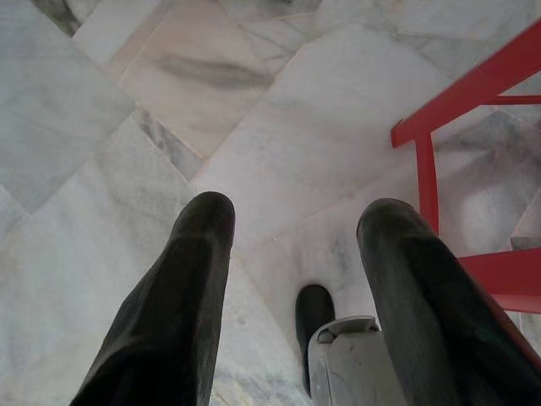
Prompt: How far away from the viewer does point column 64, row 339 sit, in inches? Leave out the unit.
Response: 27

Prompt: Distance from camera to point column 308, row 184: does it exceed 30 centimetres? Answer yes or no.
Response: yes

